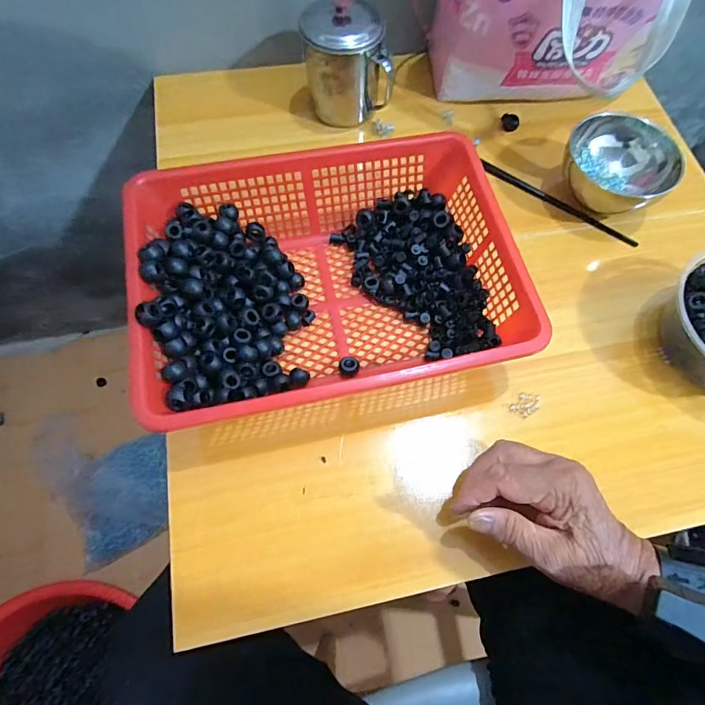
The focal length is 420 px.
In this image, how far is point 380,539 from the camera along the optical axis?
0.314 metres

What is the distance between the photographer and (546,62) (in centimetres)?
45.2

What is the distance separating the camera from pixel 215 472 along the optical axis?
1.099 ft

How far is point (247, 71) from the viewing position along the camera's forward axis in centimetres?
54.9

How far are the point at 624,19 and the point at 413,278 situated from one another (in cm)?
33.1

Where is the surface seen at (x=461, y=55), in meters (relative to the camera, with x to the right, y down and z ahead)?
(0.117, -0.313, 0.467)

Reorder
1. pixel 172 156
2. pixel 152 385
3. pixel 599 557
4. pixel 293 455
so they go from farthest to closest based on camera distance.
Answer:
pixel 172 156 > pixel 293 455 > pixel 152 385 > pixel 599 557

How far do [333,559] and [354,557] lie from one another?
0.015 meters

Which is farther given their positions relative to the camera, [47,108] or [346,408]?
[47,108]

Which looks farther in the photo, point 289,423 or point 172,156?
point 172,156

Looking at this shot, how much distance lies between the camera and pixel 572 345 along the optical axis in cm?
38.5

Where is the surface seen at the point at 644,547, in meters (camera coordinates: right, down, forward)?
(0.195, 0.130, 0.263)

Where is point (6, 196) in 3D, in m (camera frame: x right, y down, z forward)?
(-0.507, -0.227, 0.668)

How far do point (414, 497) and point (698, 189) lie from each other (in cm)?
45.6

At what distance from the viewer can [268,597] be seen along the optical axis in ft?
0.968

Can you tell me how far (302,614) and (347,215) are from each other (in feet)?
1.150

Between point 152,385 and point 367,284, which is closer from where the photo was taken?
point 152,385

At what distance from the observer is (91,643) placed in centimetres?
65.3

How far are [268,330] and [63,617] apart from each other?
0.657m

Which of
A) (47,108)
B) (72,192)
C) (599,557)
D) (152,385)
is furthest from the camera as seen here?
(72,192)

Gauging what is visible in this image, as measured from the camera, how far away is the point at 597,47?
17.35 inches

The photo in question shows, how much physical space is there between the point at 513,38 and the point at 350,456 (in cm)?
44.1

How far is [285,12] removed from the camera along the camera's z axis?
19.88 inches
